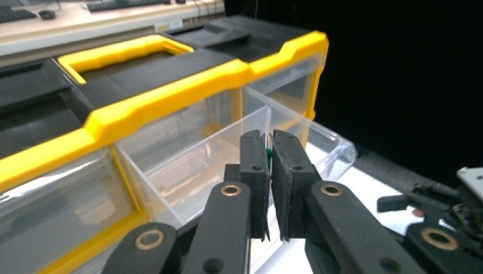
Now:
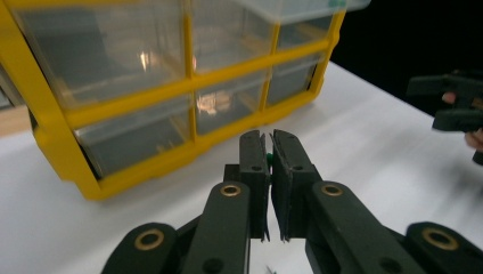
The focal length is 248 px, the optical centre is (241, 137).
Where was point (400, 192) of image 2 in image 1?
out of view
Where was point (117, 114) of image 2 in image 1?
out of view
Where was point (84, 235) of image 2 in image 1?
out of view
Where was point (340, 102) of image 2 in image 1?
hidden
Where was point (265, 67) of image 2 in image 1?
hidden
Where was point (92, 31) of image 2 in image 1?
out of view
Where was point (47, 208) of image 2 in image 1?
out of view
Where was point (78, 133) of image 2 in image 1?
out of view
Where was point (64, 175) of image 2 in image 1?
out of view
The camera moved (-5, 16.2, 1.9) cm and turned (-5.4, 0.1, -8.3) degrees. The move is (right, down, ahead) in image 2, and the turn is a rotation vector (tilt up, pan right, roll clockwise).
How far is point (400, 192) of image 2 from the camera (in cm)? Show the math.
In image 1: out of view, so can't triangulate
Estimated depth ≈ 33.4 cm
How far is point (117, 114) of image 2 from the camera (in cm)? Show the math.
In image 1: out of view, so can't triangulate
Estimated depth ≈ 22.7 cm
